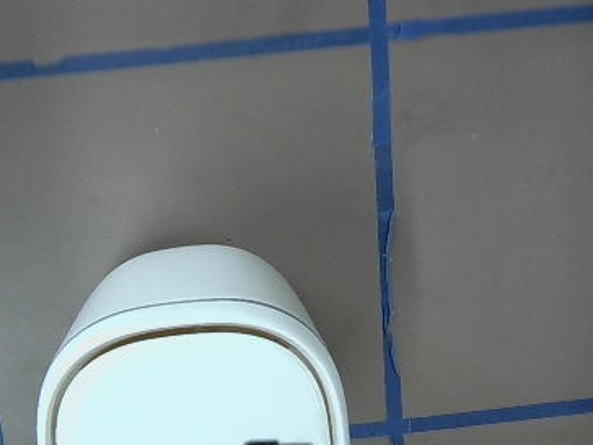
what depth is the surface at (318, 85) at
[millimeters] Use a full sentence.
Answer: The distance between the lens and the surface at (318, 85) is 419 millimeters.
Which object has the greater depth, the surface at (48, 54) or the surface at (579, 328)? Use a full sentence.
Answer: In this photo, of the surface at (48, 54) and the surface at (579, 328), the more distant one is the surface at (579, 328).
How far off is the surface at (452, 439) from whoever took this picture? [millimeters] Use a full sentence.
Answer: The range from the camera to the surface at (452, 439) is 482 millimeters.
